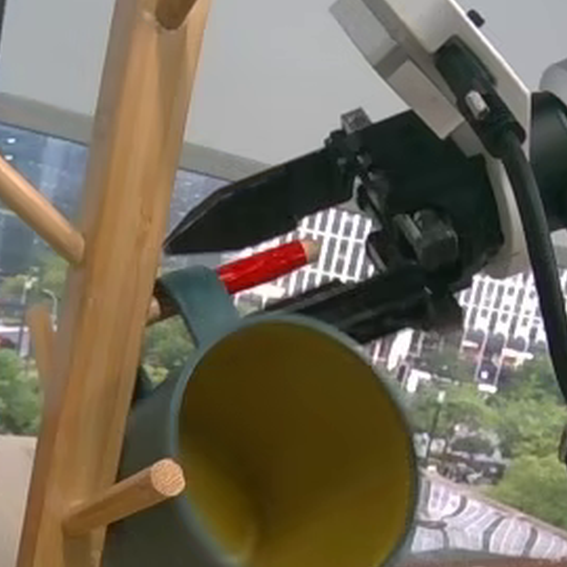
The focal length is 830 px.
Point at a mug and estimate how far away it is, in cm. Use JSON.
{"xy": [257, 544], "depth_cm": 27.6}
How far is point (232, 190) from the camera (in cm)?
31.3
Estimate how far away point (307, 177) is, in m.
0.31
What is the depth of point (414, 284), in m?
0.28
